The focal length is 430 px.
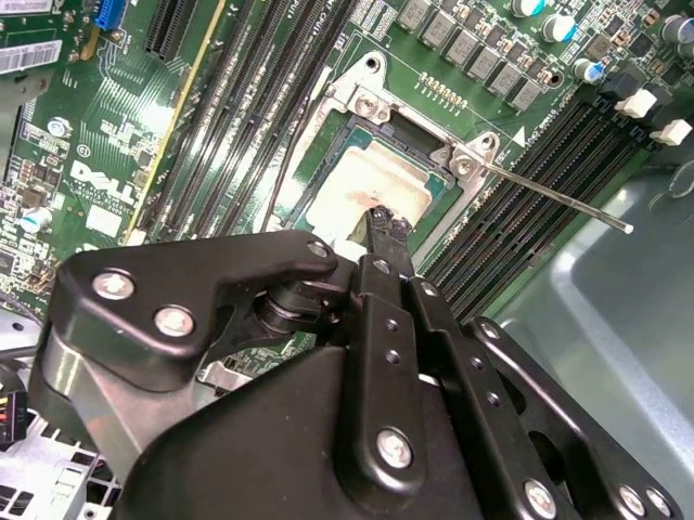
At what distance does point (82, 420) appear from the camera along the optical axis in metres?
0.074

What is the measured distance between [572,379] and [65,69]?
225mm

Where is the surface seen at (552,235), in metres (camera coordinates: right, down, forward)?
(0.092, -0.009, 0.191)

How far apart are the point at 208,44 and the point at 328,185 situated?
6.7 cm

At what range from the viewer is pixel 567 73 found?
0.160 m

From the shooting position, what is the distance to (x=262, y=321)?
11.2 centimetres

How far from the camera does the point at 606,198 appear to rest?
187 mm

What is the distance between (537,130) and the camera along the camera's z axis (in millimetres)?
171

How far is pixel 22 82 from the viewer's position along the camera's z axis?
12.5 cm

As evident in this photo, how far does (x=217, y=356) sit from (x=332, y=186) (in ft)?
0.310

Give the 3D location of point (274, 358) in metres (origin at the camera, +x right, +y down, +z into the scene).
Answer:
(-0.038, 0.055, 0.233)

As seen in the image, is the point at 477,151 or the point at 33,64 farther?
the point at 477,151

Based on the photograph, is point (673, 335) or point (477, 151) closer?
point (673, 335)

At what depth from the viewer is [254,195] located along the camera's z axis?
182 mm

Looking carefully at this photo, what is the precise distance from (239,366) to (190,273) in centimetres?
16.5

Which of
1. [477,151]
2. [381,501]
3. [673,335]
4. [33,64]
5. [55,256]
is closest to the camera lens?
[381,501]

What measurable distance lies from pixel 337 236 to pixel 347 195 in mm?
19

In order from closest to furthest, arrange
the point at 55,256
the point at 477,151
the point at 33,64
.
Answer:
the point at 33,64 < the point at 477,151 < the point at 55,256

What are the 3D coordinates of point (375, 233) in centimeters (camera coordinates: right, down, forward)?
(1.1, -0.8, 15.0)

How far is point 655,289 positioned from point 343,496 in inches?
5.98

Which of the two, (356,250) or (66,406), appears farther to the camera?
(356,250)

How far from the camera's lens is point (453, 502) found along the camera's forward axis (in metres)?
0.068

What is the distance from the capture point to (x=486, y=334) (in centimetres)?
12.1
